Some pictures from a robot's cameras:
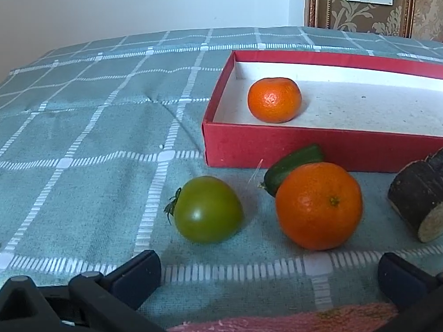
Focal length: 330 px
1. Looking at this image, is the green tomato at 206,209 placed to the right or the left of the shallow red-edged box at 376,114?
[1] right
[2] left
2
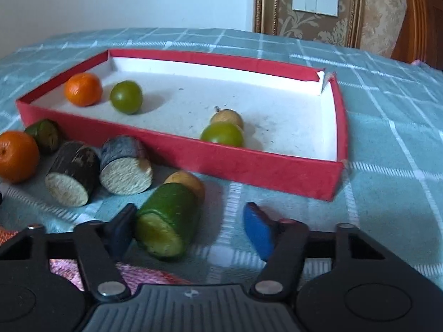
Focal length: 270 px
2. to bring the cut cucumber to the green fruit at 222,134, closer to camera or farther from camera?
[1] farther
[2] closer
1
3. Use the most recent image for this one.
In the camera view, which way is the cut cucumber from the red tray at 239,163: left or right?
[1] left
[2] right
1
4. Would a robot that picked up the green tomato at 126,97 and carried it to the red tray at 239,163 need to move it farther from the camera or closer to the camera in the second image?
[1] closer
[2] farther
1
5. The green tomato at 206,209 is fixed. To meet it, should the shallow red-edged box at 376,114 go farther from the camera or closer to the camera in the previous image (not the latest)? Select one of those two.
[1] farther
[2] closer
2
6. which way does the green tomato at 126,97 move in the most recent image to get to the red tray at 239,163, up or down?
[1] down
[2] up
1
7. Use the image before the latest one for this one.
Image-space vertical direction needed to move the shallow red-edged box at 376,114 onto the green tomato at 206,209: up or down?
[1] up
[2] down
2
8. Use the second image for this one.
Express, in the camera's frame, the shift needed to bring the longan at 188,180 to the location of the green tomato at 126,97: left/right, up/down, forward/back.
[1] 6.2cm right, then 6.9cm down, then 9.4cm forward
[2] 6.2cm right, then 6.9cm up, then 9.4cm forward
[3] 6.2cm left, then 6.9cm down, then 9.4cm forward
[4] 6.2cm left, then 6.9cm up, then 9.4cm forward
4
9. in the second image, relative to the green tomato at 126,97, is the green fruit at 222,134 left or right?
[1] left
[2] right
2
